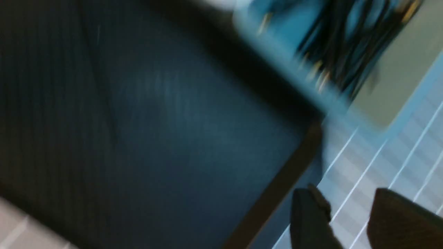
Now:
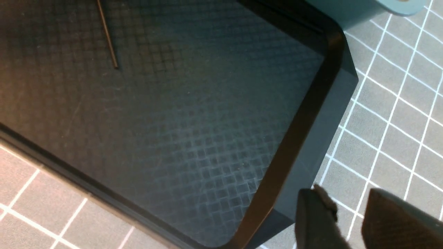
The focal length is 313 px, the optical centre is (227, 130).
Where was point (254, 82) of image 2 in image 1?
[235, 157]
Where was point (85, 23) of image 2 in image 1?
[83, 91]
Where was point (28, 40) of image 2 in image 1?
[26, 107]
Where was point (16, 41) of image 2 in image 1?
[14, 107]
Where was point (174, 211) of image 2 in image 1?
out of view
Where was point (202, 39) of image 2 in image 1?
[194, 111]
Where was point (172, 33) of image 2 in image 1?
[167, 105]
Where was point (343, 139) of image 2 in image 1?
hidden
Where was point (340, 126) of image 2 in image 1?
hidden
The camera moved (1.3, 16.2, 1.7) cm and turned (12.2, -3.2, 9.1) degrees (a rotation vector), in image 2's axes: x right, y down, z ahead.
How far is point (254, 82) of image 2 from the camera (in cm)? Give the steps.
Same point in image 1: (235, 157)
Lens distortion: small
Without the rotation = (235, 157) rotated by (-12.2, 3.2, -9.1) degrees = (263, 223)
Shift in y = 223 − 82 = 141 px
Pixels from centre = 223 − 130 = 93 px
Depth = (focal length × move down − pixels from centre × move ahead) / shift = (313 × 16.2 − 93 × 1.7) / 141 = (5070.6 − 158.1) / 141 = 4912.5 / 141 = 34.8 cm
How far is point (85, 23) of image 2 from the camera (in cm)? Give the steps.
Same point in image 1: (83, 91)
Lens distortion: small
Without the rotation = (83, 91) rotated by (-12.2, 3.2, -9.1) degrees = (104, 179)
Shift in y = 179 − 23 = 156 px
Pixels from centre = 179 − 130 = 49 px
Depth = (focal length × move down − pixels from centre × move ahead) / shift = (313 × 16.2 − 49 × 1.7) / 156 = (5070.6 − 83.3) / 156 = 4987.3 / 156 = 32.0 cm
